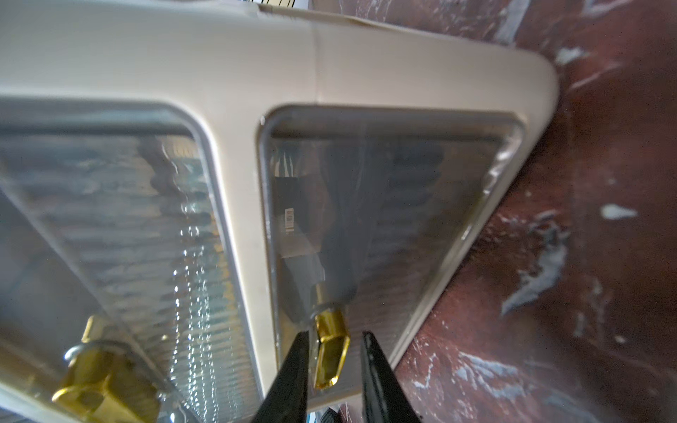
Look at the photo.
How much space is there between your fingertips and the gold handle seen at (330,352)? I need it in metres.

Around 0.003 metres

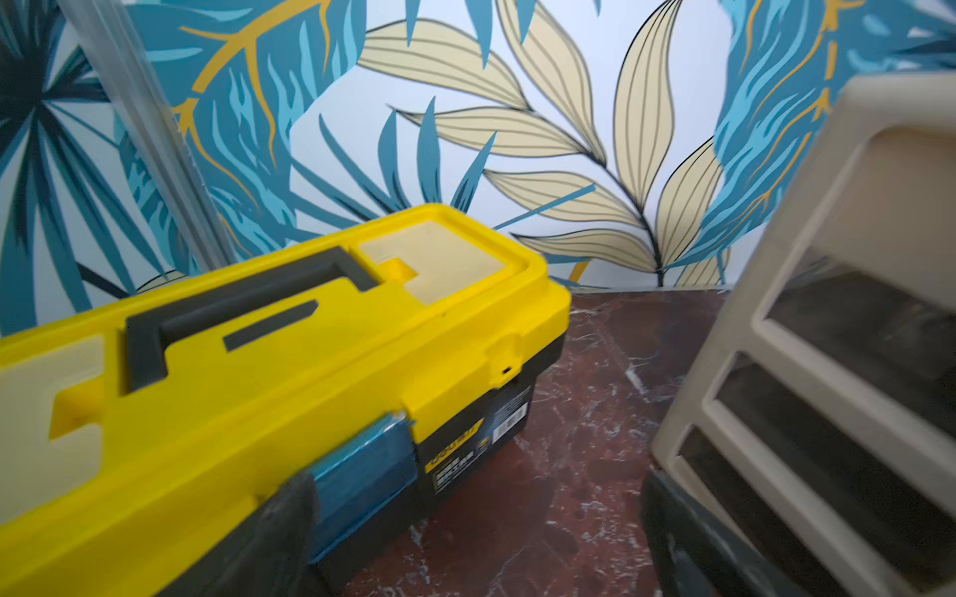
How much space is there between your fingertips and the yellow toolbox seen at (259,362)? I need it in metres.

Around 0.127 metres

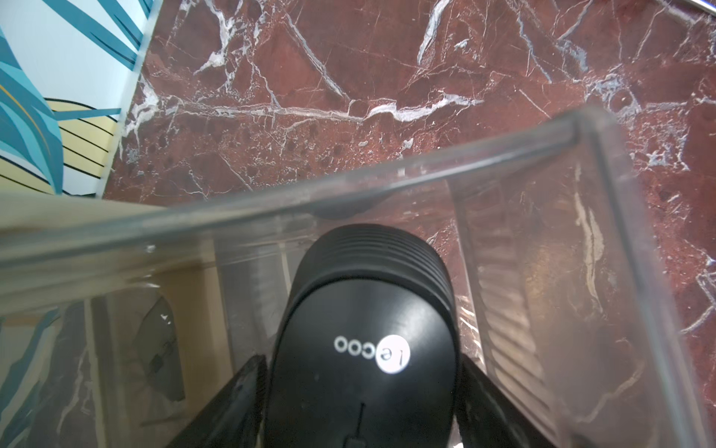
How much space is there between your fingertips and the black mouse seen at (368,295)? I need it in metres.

Around 0.035 metres

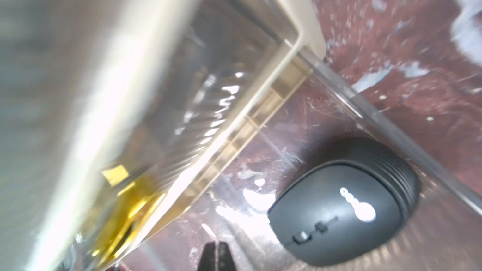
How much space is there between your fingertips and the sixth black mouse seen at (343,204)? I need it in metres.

Around 0.082 metres

